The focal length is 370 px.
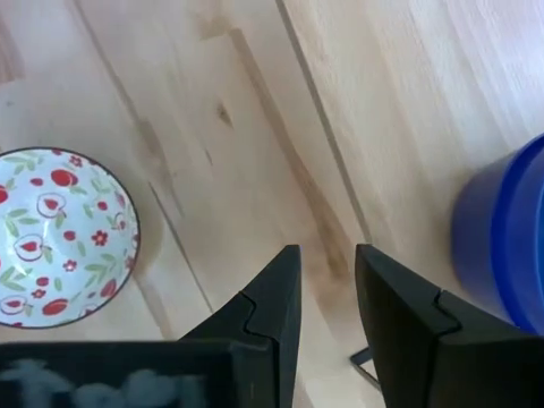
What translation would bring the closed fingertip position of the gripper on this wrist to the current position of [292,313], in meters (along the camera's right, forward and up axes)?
(-0.014, -0.027, -0.006)

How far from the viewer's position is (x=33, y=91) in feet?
1.017

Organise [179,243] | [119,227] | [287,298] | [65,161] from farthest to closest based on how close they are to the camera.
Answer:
[179,243] → [119,227] → [65,161] → [287,298]

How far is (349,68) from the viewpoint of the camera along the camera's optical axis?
203 mm

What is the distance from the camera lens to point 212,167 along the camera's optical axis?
333 mm

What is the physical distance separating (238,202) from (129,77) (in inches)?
5.56

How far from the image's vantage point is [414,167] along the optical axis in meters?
0.207

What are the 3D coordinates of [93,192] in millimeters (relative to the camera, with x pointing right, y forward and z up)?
(-138, 297, 9)

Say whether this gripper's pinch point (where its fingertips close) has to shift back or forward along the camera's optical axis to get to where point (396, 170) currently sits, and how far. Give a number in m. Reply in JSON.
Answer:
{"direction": "forward", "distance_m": 0.097}

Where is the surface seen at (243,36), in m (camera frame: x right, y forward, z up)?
(-0.026, 0.344, 0.155)

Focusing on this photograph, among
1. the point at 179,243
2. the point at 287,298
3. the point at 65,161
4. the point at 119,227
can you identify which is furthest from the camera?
the point at 179,243

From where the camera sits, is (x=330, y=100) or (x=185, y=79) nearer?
(x=330, y=100)

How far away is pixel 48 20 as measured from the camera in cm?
31.5

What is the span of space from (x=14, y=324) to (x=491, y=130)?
1.076ft

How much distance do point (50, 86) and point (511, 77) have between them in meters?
0.346

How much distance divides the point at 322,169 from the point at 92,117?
204 millimetres

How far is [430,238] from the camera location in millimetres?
207

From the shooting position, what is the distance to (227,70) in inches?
13.35

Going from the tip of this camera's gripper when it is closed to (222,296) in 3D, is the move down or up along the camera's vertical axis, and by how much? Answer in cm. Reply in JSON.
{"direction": "down", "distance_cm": 6.3}

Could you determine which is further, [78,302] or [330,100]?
[78,302]

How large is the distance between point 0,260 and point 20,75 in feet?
0.483

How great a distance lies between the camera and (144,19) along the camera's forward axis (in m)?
0.328

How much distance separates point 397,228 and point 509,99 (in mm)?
116

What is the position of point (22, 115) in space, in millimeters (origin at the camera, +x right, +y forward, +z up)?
(-199, 308, 71)

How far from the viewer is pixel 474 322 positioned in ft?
0.194

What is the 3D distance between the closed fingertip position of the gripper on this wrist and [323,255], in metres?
0.242

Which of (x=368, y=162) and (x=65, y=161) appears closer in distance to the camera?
(x=368, y=162)
